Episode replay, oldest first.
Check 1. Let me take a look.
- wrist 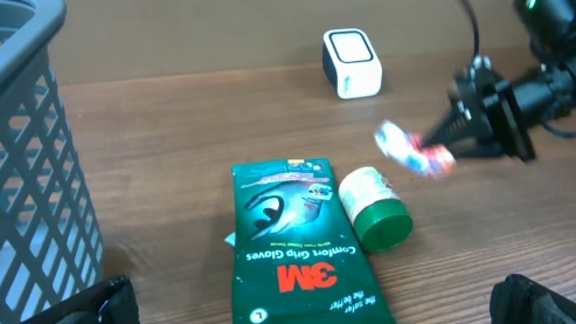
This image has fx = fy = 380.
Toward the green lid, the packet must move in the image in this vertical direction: up.
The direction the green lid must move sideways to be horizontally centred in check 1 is left.
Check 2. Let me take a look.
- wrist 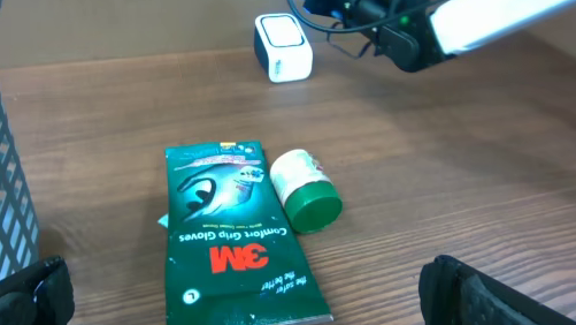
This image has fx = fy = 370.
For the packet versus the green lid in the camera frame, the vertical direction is down.
